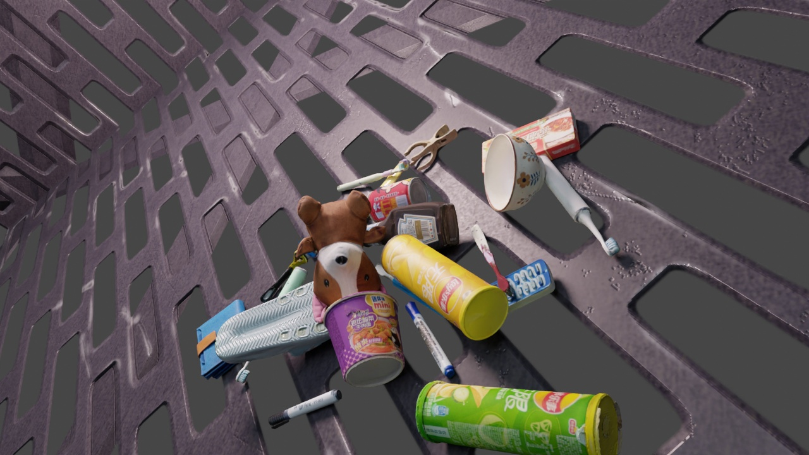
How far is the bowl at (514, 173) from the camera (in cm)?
84.9
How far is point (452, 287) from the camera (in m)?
0.75
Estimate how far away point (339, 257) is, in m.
0.82
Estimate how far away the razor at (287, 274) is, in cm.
108.6
